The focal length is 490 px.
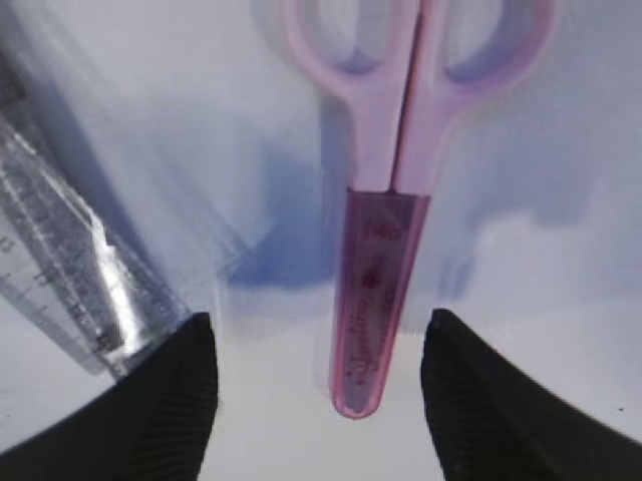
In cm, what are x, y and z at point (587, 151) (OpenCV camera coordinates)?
(5.9, -1.6, 11.1)

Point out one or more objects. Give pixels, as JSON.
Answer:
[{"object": "thin transparent plastic sheet", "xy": [171, 200]}]

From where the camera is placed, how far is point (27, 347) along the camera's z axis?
0.135 m

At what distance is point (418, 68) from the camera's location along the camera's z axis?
0.326 ft

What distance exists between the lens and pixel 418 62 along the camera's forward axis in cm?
9.9

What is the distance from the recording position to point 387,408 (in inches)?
5.76

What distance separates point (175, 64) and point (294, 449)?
117 mm

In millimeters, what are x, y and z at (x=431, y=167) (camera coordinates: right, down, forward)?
(24, -12, 110)

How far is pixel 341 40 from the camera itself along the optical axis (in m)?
0.100

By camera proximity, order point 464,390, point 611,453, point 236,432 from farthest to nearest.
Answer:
point 236,432 → point 464,390 → point 611,453

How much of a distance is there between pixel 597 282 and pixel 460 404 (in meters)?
0.058

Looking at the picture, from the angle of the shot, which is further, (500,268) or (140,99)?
(500,268)

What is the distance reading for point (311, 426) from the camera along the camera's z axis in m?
0.149

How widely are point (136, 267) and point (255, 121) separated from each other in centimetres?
4.3

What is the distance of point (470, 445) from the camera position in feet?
0.293

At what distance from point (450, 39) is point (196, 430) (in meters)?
0.094

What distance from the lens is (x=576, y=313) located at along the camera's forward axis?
0.431 feet

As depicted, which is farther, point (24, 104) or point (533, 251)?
point (533, 251)
